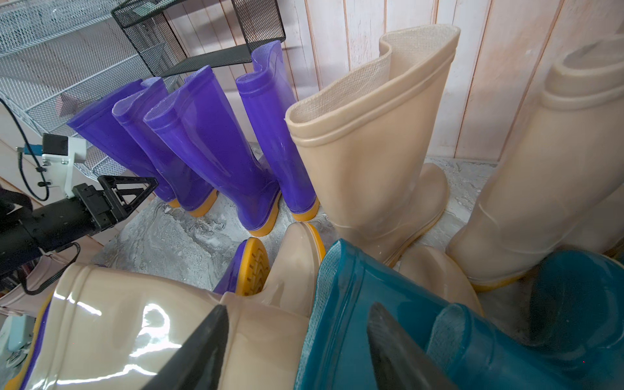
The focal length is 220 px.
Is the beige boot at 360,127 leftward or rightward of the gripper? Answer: Easy: right.
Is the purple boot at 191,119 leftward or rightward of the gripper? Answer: Easy: left.
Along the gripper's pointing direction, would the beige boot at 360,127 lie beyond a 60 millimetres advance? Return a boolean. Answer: True
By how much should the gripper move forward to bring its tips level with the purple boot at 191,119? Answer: The purple boot at 191,119 is 25.2 centimetres ahead.
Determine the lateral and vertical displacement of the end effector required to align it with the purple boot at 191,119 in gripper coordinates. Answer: Move the gripper 15.4 centimetres left and 3.6 centimetres up.
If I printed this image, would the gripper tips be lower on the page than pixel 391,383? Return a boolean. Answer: False.
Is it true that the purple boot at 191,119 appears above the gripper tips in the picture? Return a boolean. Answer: True.
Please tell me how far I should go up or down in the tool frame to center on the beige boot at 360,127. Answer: The up/down move of the end effector in its own frame that lines it up with the beige boot at 360,127 is 5.7 centimetres up.
